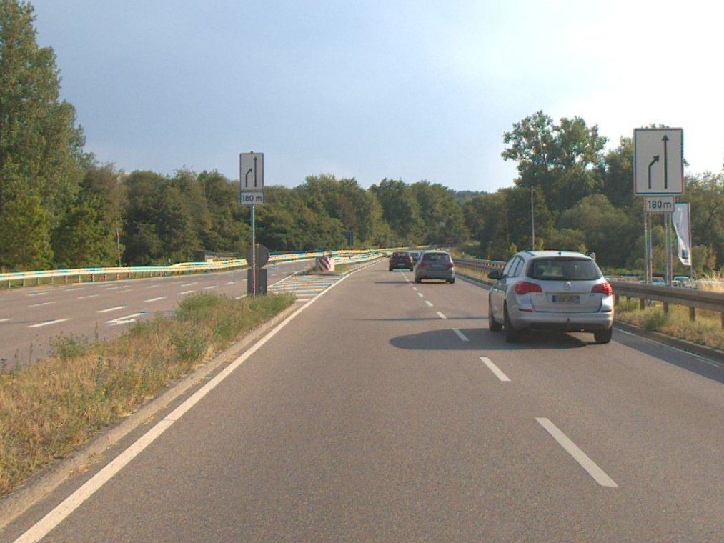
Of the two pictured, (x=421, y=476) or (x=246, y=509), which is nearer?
(x=246, y=509)

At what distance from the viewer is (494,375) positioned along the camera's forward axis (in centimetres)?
1410

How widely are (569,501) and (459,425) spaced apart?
3.06m

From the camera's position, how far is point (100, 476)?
7792 mm

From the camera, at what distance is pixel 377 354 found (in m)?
17.0

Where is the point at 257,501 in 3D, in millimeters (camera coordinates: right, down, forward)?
(-631, 1333, 7108)

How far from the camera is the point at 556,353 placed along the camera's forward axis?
17190 mm

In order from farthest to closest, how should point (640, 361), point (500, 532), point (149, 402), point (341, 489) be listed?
point (640, 361) > point (149, 402) > point (341, 489) > point (500, 532)

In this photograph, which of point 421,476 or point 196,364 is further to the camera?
point 196,364

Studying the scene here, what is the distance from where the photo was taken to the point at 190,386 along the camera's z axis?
12.6 metres

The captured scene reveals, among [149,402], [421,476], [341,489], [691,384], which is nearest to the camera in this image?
[341,489]

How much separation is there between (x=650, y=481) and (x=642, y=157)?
21756mm

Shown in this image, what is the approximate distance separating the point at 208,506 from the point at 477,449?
8.74ft

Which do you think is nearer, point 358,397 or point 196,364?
point 358,397

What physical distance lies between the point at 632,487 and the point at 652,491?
13 centimetres

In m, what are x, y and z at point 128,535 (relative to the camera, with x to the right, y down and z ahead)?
(-1.24, 1.34, 6.24)

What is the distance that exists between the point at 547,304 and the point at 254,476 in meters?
10.6

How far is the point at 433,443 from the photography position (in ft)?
30.0

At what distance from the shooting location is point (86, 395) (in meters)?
10.5

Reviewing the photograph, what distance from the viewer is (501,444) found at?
913cm

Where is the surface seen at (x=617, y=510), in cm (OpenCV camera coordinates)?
(151, 134, 676)

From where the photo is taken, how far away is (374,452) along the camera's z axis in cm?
882

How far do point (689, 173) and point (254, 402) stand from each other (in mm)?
19323
